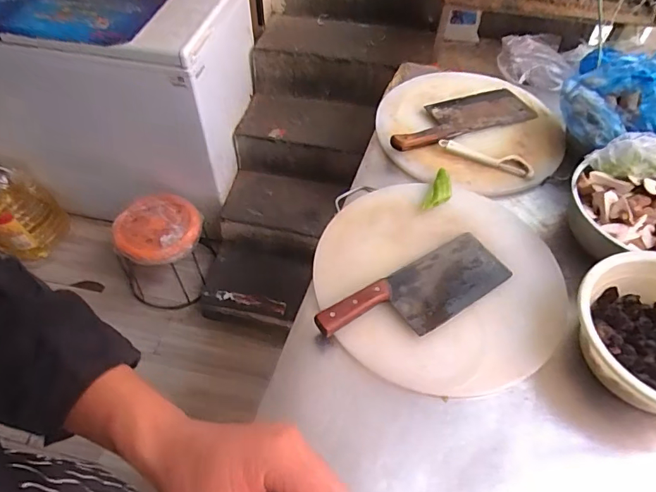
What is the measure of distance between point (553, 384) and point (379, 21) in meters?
1.48

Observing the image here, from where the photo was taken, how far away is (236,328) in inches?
63.55

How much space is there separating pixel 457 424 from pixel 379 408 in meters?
0.10

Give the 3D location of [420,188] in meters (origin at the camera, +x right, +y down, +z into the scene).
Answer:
(0.162, -0.101, 0.801)

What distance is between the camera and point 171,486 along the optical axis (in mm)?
289

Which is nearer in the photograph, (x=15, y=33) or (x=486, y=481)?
(x=486, y=481)

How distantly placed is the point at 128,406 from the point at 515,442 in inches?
17.97

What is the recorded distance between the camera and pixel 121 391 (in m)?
0.33

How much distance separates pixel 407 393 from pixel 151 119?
3.842 feet

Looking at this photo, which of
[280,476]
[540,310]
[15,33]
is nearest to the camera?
[280,476]

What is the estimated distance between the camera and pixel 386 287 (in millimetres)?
658

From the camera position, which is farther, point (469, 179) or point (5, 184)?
point (5, 184)

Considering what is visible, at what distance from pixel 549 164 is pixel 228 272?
3.847 feet

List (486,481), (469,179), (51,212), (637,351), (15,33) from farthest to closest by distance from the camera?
1. (51,212)
2. (15,33)
3. (469,179)
4. (637,351)
5. (486,481)

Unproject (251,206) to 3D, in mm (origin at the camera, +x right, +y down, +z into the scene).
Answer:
(-274, -141, 1622)

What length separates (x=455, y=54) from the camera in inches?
65.06

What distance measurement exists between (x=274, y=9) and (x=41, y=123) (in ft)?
3.05

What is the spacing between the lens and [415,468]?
1.782ft

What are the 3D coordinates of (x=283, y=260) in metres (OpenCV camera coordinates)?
(-0.159, 0.053, 1.628)

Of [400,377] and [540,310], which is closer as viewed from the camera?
[400,377]

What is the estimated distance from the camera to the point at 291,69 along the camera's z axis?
5.401 ft

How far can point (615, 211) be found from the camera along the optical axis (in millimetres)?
688

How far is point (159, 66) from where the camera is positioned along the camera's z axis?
1234 mm
